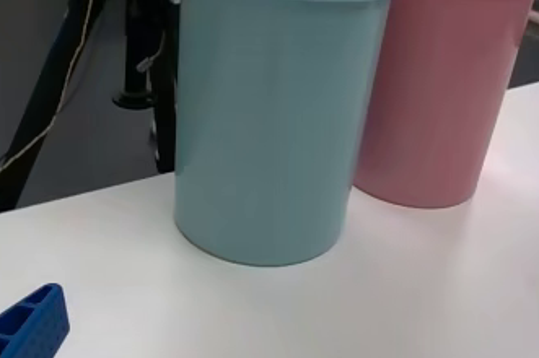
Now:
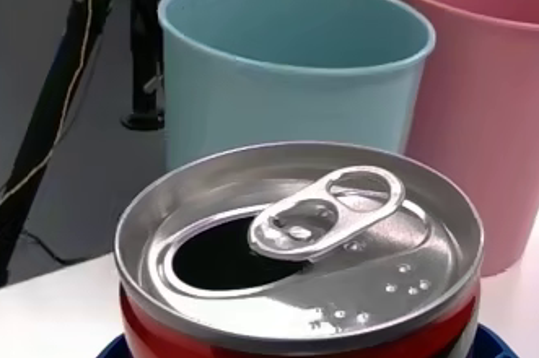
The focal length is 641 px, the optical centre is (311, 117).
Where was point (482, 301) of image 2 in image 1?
[439, 225]
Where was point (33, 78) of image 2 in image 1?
[7, 90]
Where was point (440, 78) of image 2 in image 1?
[403, 30]
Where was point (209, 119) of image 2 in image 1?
[221, 39]
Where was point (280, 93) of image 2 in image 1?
[279, 14]
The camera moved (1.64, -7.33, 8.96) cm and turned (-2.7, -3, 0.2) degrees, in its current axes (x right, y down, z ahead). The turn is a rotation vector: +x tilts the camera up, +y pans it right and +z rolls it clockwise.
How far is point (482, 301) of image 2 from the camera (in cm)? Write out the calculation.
In image 1: (439, 225)
Lens distortion: small
Without the rotation = (439, 225) rotated by (2.7, 3, -0.2) degrees = (474, 195)
Disparity in y = 195 − 301 = -106 px
Pixels from centre = 195 − 117 = 78 px
Depth = (focal length × move down − pixels from centre × move ahead) / disparity = (641 × (-7.33) − 78 × 8.96) / (-106) = (-4698.53 − 698.88) / (-106) = -5397.41 / (-106) = 50.9 cm
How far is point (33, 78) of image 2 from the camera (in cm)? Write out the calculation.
In image 1: (7, 90)
Lens distortion: small
Without the rotation = (7, 90) rotated by (2.7, 3, -0.2) degrees = (46, 62)
Disparity in y = 62 − 78 = -16 px
Pixels from centre = 62 − 117 = -55 px
Depth = (focal length × move down − pixels from centre × move ahead) / disparity = (641 × (-7.33) − (-55) × 8.96) / (-16) = (-4698.53 − (-492.8)) / (-16) = -4205.73 / (-16) = 262.9 cm
